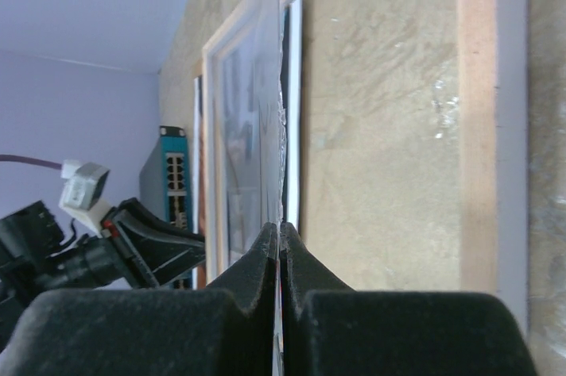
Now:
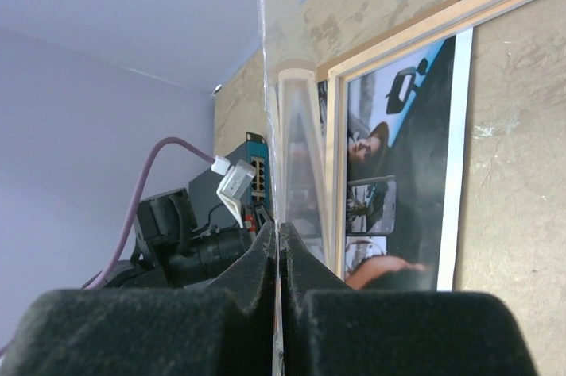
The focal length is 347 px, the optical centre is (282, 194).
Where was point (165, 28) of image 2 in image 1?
[73, 15]
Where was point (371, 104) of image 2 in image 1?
[239, 98]
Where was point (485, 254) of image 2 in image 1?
hidden
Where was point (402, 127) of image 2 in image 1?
[259, 131]
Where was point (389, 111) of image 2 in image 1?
[250, 108]
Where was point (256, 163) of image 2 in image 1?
[173, 160]
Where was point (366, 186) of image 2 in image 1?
[239, 196]
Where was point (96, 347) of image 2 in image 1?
on the gripper
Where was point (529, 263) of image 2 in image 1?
hidden
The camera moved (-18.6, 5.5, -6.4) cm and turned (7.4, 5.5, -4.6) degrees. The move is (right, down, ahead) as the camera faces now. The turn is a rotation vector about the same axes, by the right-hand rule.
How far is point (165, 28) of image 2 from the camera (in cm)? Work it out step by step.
Same point in image 1: (73, 15)
Lens distortion: small
Without the rotation = (73, 15) rotated by (-7.4, -5.5, 4.6) degrees = (53, 42)
Disparity in x = 53 - 165 = -112 px
Pixels from centre = 53 - 282 = -229 px
Depth = (focal length * move right - pixels from centre * move ahead) / disparity = (347 * (-18.6) - (-229) * (-6.4)) / (-112) = (-6454.2 - 1465.6) / (-112) = -7919.8 / (-112) = 70.7 cm
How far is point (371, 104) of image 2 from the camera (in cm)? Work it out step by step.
Same point in image 1: (239, 98)
Lens distortion: small
Without the rotation = (239, 98) rotated by (-7.4, -5.5, 4.6) degrees = (212, 139)
Disparity in x = 212 - 371 = -159 px
Pixels from centre = 212 - 282 = -70 px
Depth = (focal length * move right - pixels from centre * move ahead) / disparity = (347 * (-18.6) - (-70) * (-6.4)) / (-159) = (-6454.2 - 448) / (-159) = -6902.2 / (-159) = 43.4 cm
